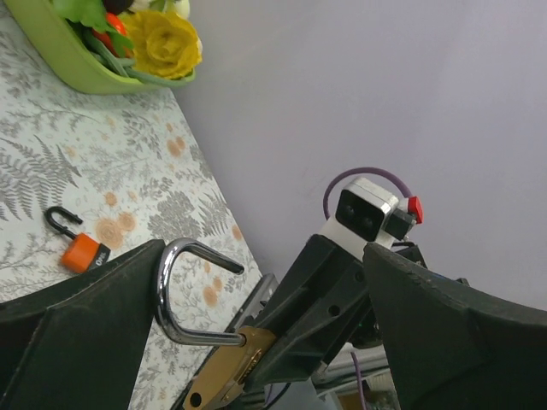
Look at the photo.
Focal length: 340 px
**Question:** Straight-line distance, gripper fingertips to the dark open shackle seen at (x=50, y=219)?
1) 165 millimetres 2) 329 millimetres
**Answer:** 2

